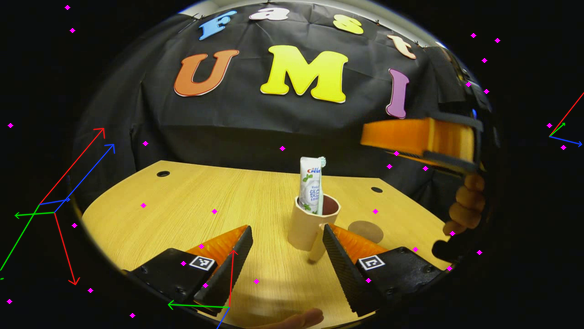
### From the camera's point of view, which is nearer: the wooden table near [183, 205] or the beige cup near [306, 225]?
Going with the beige cup.

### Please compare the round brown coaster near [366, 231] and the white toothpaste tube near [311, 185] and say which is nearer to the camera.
The white toothpaste tube.

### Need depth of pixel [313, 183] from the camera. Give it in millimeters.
The depth is 187mm.

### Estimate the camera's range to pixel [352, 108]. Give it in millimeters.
It's about 497mm away.

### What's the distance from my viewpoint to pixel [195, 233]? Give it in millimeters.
I'd estimate 194mm.

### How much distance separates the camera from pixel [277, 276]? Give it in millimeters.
It's roughly 151mm from the lens.

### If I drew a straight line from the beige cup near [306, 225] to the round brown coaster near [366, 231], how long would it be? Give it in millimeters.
My estimate is 174mm.

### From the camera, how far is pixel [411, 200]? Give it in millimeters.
Roughly 417mm.

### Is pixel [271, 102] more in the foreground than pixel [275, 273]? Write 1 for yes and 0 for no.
0

